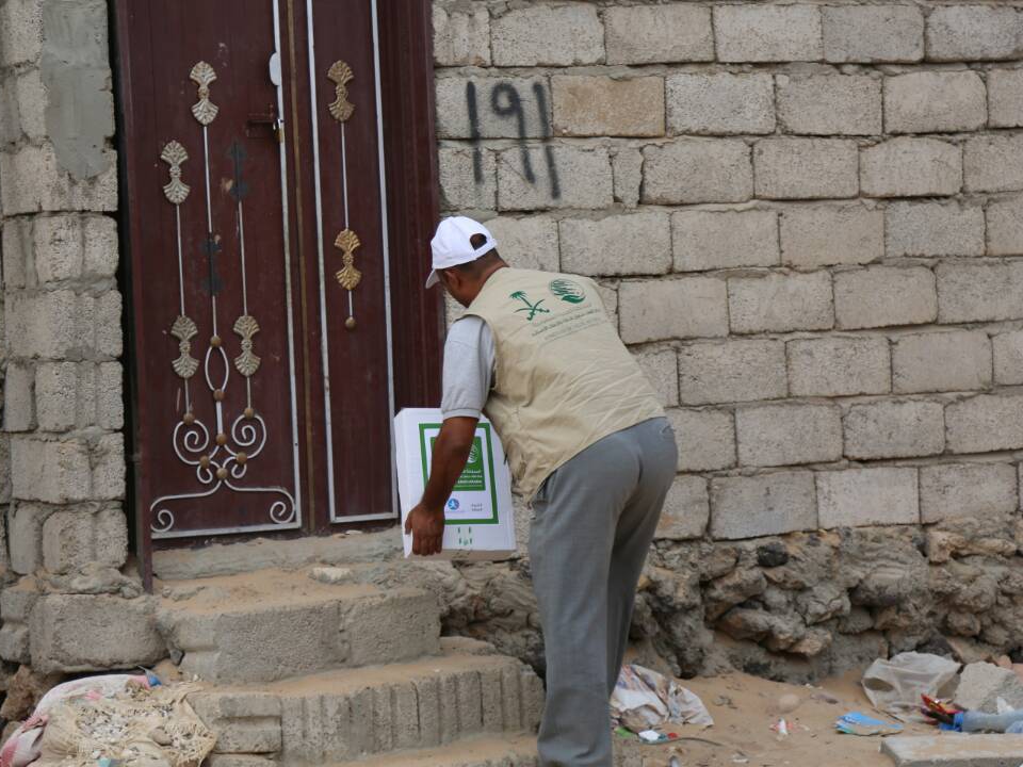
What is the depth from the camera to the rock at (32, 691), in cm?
1048.0
